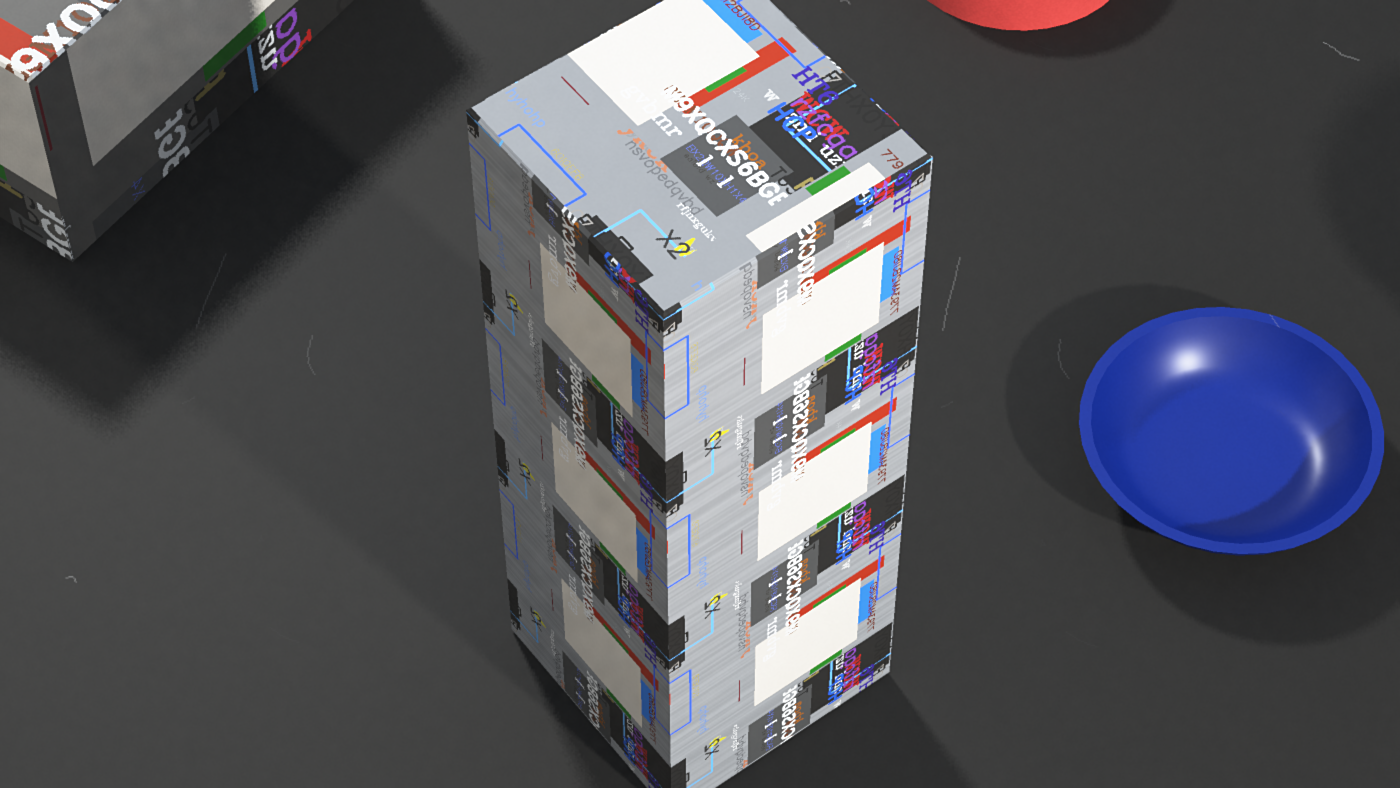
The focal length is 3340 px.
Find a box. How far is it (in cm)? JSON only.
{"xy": [700, 376], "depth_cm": 66.1}
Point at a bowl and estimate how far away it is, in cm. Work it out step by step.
Position in the image: (1231, 430)
Edge pixels: (1083, 394), (1379, 468)
Span in the image = sqrt((1379 - 1083)^2 + (468 - 394)^2) = 305 px
Actual span ≈ 7.6 cm
Depth = focal length * actual span / span in the image = 3340 * 7.6 / 305 = 83.2 cm
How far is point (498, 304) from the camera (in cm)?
71.1
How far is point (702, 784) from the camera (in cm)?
79.3
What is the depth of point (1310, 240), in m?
0.898
